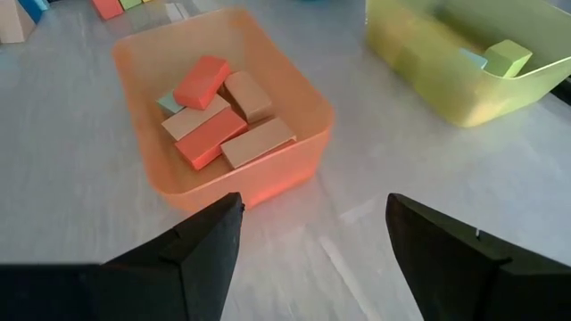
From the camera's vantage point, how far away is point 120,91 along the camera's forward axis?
0.321 metres

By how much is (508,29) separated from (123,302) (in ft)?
1.342

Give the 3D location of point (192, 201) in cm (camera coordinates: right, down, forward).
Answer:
(-5.7, 2.5, 17.7)

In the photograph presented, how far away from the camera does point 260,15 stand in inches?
15.98

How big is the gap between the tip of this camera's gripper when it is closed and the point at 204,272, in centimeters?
5.0

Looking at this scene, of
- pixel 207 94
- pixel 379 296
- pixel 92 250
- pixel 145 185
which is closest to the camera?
pixel 379 296

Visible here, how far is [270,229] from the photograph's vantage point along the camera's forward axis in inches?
8.78

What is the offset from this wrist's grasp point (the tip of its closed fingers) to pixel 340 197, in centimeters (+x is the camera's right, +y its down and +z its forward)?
(3.4, 1.2, 12.8)

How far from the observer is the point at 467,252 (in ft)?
0.215

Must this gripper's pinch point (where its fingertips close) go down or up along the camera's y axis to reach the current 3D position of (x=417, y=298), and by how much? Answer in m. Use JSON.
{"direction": "down", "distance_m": 0.023}

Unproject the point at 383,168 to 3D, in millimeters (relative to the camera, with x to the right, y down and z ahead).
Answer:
(85, 7, 253)

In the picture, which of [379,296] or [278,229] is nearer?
[379,296]

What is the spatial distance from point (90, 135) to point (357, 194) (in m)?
0.261

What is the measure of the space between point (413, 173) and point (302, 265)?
12.4 cm

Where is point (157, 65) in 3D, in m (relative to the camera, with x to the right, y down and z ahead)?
(-0.125, -0.092, 0.281)

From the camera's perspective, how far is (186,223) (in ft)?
0.259

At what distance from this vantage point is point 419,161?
256 millimetres

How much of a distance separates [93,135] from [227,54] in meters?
0.157

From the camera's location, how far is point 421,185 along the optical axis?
0.793ft

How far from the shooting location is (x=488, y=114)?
26.2 cm

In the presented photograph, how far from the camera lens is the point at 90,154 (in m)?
0.270

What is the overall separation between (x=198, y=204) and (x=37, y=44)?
15.00 inches

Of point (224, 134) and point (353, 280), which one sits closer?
point (353, 280)

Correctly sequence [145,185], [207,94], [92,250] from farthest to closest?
[207,94]
[145,185]
[92,250]

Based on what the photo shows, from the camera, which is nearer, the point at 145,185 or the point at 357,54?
the point at 145,185

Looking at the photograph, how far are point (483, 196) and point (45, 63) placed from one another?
495 millimetres

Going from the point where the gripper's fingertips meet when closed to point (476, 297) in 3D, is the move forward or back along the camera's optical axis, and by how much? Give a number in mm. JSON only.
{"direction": "back", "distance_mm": 46}
